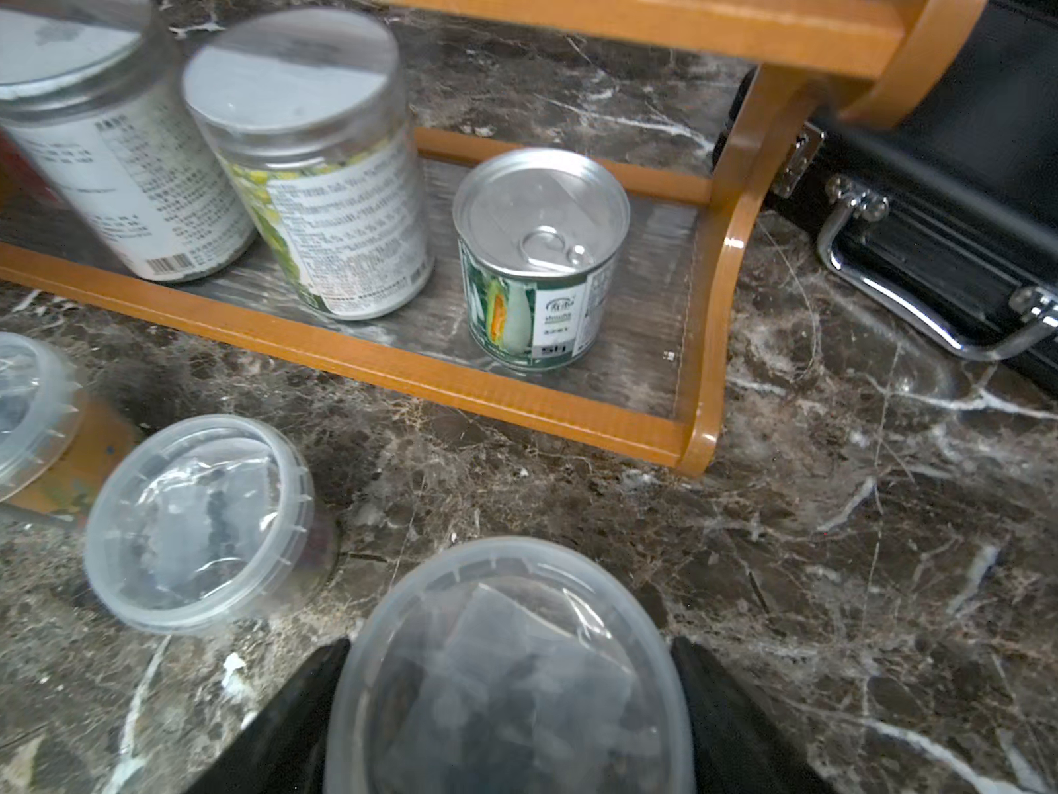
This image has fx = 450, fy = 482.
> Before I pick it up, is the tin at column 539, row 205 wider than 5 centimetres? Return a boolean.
true
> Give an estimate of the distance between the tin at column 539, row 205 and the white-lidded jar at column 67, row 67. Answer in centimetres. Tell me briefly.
Estimated: 19.0 centimetres.
